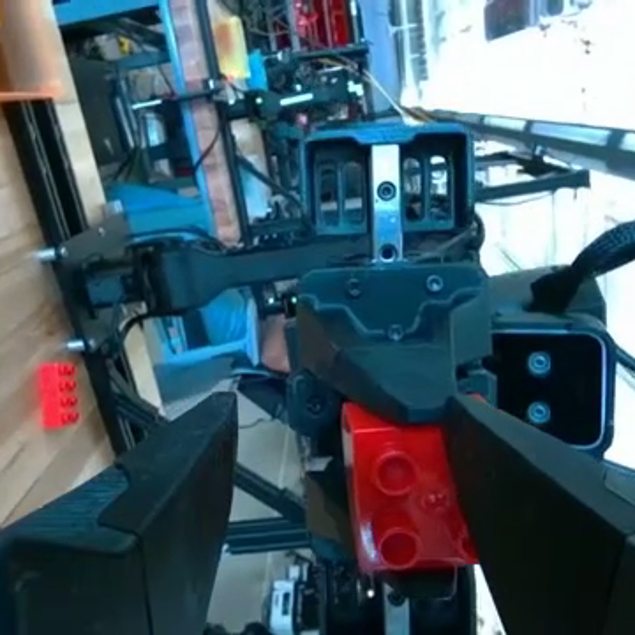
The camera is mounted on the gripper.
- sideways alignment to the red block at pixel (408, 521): 1.3 cm to the right.
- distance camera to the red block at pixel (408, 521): 12.0 cm.
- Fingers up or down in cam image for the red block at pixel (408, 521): Down.
